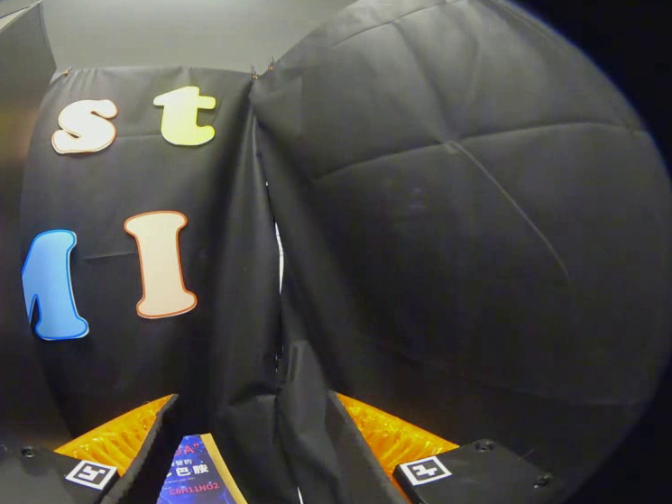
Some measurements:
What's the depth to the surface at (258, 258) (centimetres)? Depth: 78 cm.
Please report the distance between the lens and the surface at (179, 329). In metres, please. The surface at (179, 329) sits about 0.68 m away.
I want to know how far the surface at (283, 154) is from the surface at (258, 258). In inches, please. About 13 in.
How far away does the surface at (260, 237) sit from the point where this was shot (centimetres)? Roughly 79 cm from the viewpoint.
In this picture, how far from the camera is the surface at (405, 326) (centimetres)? I'd say 47 cm.
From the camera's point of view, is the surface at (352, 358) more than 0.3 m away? yes
